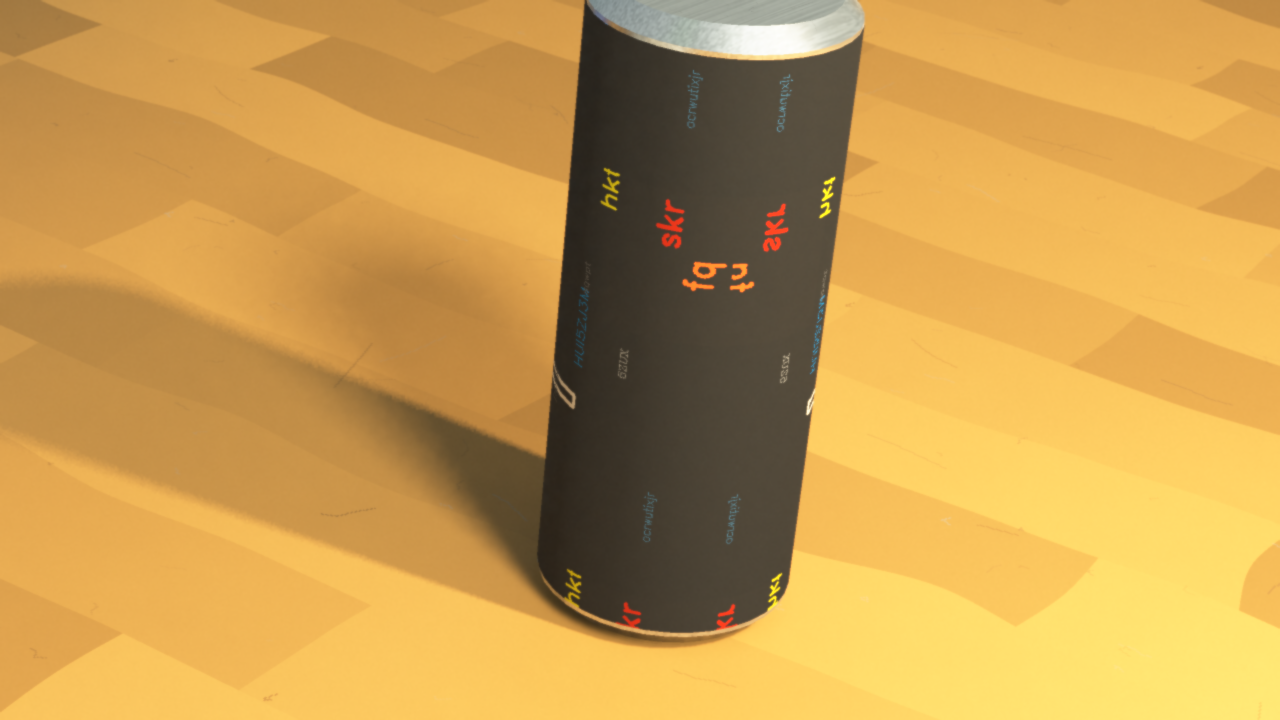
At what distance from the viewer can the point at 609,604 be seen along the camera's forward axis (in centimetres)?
55.7

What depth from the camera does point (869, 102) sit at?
0.832 m

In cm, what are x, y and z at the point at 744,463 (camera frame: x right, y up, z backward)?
(2.1, -2.0, -54.2)

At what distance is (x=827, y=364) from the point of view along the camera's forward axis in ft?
2.224

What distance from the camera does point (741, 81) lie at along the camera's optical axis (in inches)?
19.74

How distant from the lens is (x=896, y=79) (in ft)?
2.790

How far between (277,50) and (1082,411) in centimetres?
28.7

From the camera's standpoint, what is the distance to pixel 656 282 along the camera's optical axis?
52.2 centimetres

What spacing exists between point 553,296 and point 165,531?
14.8 cm

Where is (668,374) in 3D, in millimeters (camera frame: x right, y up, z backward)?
(5, -3, -530)

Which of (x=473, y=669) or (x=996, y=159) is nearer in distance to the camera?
(x=473, y=669)

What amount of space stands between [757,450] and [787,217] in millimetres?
50

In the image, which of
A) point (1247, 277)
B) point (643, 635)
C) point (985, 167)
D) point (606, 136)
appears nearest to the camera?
point (606, 136)

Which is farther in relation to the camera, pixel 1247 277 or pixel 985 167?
pixel 985 167

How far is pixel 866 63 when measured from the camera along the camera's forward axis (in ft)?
2.822

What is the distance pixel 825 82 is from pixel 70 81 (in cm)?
34.4

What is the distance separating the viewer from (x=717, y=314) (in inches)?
20.61

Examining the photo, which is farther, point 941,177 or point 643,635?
point 941,177

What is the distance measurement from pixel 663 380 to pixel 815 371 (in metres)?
0.037

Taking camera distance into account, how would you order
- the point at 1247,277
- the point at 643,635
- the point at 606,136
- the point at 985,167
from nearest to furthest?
the point at 606,136, the point at 643,635, the point at 1247,277, the point at 985,167

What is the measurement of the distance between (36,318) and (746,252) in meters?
0.218

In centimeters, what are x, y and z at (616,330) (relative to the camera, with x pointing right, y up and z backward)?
(-0.5, 0.6, -53.0)

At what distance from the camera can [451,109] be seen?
0.798 meters
